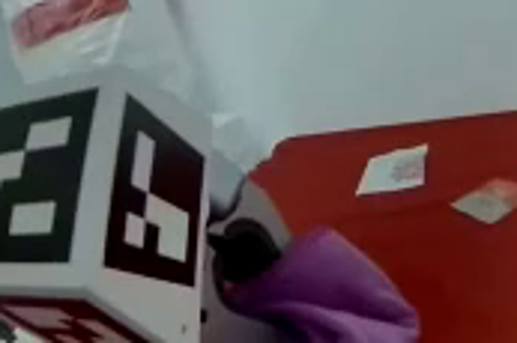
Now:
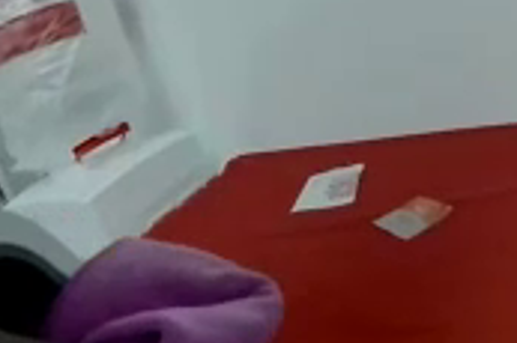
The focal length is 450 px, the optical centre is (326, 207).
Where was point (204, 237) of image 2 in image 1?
hidden
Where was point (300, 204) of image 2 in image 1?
[364, 186]
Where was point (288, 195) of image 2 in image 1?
[350, 177]
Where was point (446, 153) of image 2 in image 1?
[513, 134]
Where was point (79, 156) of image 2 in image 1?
hidden
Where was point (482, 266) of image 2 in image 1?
out of view
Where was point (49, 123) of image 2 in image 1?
hidden
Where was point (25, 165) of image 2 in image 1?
hidden
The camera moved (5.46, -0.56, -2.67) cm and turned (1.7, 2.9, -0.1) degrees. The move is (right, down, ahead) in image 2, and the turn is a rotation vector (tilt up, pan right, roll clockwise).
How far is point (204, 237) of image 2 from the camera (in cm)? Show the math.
In image 1: hidden, so can't triangulate
Depth: about 60.1 cm
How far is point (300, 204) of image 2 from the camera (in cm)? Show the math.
In image 1: (364, 186)
Lens distortion: small
Without the rotation = (364, 186) rotated by (-1.7, -2.9, 0.1) degrees = (341, 199)
Parallax in x = 341 - 300 = 41 px
Pixels from centre = 341 - 326 = 15 px
Depth = (focal length * move right - pixels from centre * move ahead) / parallax = (450 * 5.46 - 15 * (-2.67)) / 41 = (2457 - (-40.05)) / 41 = 2497.05 / 41 = 60.9 cm
